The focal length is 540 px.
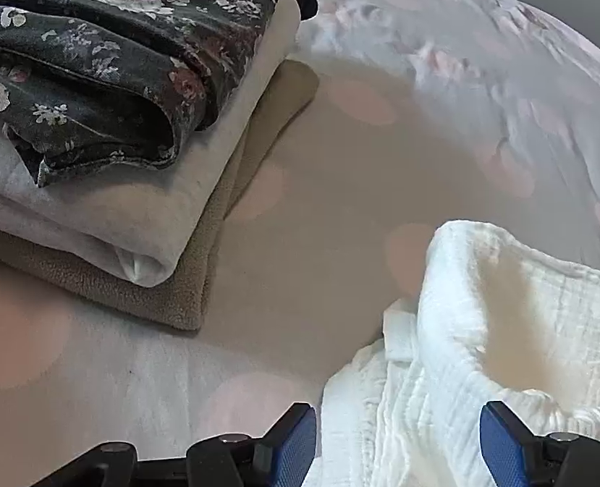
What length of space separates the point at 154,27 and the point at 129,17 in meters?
0.015

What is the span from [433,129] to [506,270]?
0.260 meters

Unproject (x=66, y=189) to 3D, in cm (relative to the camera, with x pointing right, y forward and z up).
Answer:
(-11.1, 23.7, 2.6)

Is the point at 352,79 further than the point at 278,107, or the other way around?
the point at 352,79

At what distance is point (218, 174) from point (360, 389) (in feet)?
0.463

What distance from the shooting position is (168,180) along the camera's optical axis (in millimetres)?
262

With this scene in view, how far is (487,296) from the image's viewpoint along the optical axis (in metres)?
0.255

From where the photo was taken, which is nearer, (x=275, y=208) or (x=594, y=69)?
(x=275, y=208)

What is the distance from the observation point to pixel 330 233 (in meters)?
0.369

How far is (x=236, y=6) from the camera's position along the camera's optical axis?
1.059 ft

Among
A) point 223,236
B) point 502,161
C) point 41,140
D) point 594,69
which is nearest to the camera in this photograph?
point 41,140

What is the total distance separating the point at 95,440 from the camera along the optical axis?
23.7 centimetres

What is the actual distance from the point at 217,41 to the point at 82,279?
14.7 centimetres

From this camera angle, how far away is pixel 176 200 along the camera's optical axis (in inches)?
10.30

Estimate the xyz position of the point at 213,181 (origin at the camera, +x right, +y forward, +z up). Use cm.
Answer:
(-4.8, 29.5, 3.4)

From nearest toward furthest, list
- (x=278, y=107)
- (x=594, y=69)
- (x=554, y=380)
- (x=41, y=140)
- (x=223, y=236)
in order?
(x=41, y=140), (x=554, y=380), (x=223, y=236), (x=278, y=107), (x=594, y=69)

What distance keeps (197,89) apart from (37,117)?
0.080 metres

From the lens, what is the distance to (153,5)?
280 mm

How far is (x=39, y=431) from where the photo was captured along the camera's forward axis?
9.06 inches

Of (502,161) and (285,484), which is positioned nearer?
(285,484)

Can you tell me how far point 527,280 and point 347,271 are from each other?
4.71 inches

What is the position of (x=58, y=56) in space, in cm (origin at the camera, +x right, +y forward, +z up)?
(-11.5, 22.4, 8.8)

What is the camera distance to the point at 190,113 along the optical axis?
249 millimetres
